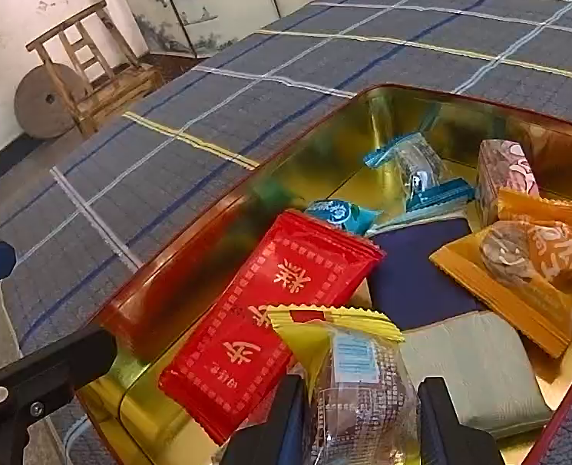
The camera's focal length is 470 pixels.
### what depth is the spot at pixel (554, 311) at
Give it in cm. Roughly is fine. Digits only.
16

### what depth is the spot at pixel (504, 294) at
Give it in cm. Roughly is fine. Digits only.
17

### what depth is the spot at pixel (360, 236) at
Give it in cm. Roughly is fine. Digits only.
21

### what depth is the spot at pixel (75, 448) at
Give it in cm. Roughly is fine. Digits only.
21

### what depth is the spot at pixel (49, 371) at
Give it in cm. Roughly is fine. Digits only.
13

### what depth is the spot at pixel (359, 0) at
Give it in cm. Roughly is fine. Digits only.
61

